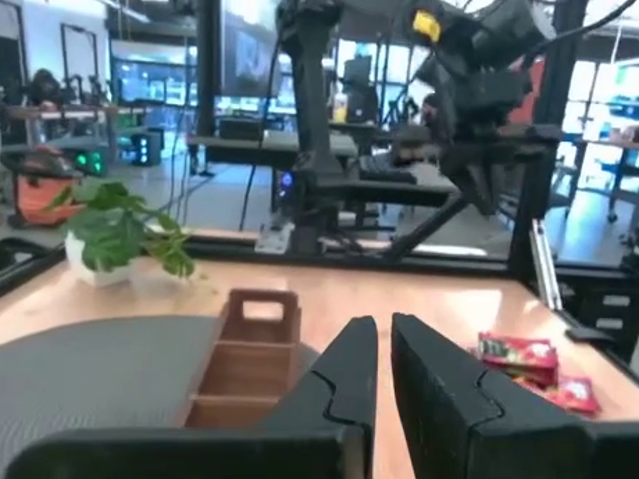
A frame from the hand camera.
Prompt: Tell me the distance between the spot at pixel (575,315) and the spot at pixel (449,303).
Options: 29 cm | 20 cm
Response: 29 cm

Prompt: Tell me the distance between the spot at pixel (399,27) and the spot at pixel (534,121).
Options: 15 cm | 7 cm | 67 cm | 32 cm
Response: 32 cm

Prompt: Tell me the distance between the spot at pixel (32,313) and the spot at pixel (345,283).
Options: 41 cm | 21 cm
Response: 41 cm

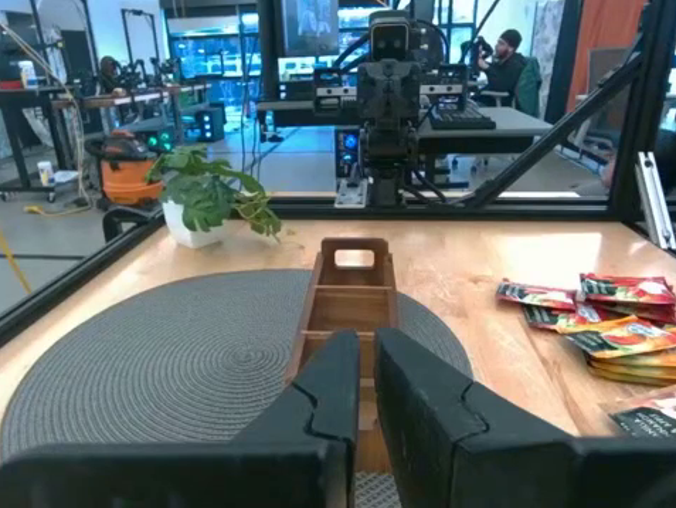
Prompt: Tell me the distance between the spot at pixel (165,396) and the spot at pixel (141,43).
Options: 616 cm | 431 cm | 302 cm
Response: 431 cm

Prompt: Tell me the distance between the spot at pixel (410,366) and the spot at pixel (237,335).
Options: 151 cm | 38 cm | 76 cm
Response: 38 cm

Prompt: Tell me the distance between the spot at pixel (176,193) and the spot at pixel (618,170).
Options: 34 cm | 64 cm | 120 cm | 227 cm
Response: 64 cm

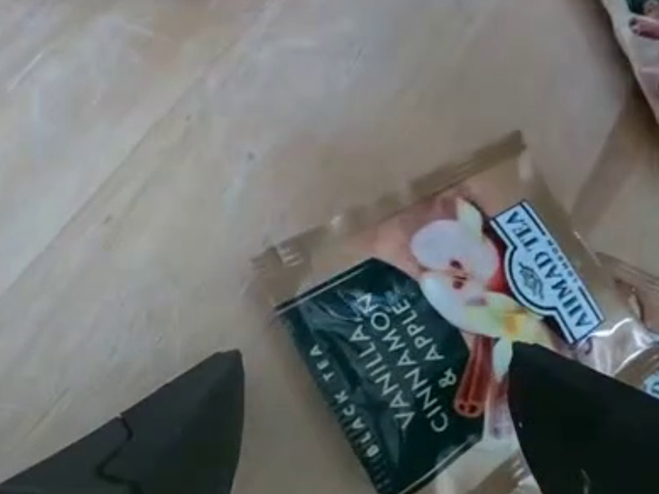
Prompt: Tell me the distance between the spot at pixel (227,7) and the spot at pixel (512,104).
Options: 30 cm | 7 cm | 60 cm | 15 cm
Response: 7 cm

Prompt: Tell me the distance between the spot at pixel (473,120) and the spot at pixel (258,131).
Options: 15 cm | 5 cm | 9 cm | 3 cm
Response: 5 cm

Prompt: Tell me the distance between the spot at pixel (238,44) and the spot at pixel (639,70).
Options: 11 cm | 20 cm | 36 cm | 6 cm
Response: 11 cm

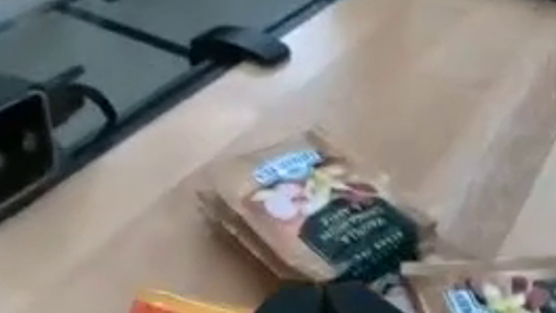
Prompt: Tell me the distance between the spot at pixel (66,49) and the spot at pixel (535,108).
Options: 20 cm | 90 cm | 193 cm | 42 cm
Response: 193 cm

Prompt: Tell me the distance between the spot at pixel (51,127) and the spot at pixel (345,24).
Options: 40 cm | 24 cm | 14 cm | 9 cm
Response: 24 cm

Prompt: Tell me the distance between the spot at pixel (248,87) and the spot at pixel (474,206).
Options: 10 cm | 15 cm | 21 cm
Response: 15 cm

